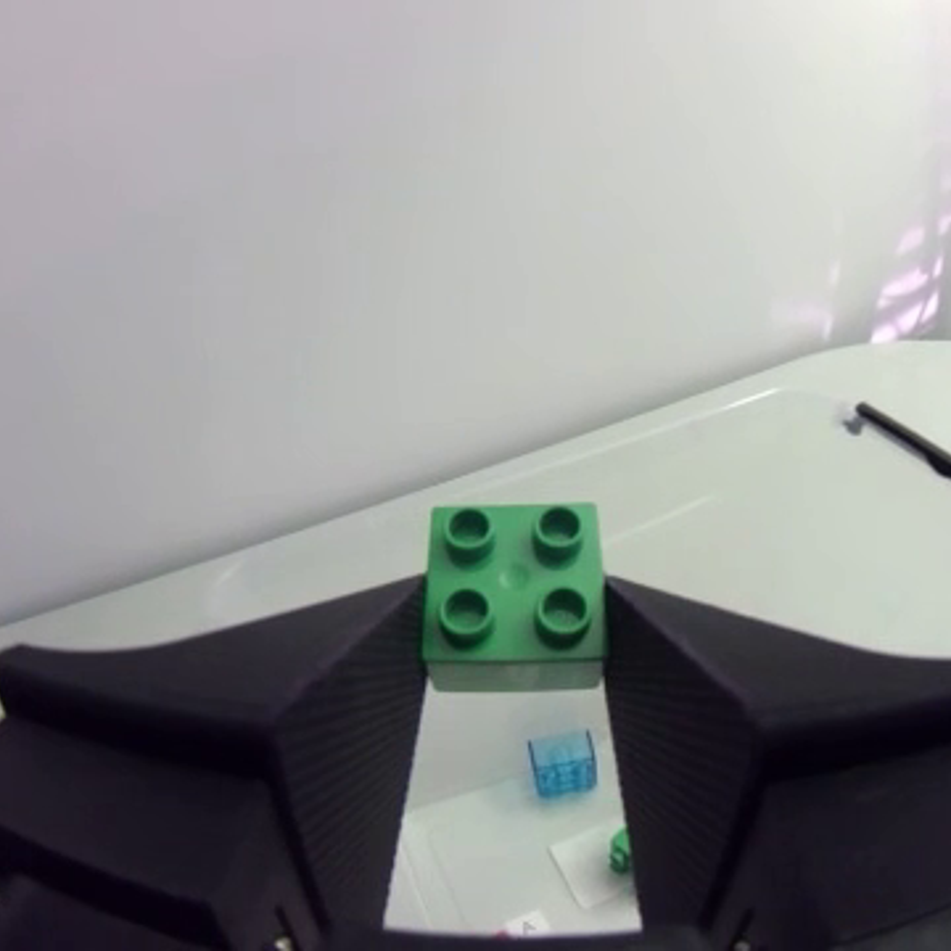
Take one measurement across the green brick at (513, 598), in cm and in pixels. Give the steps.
Physical size: about 3.3 cm
Opposite edges: (513, 505), (513, 690)
Apparent size = 690 - 505 = 185 px
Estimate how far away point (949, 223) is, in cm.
77.4
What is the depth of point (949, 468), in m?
0.190
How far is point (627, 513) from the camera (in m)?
0.247
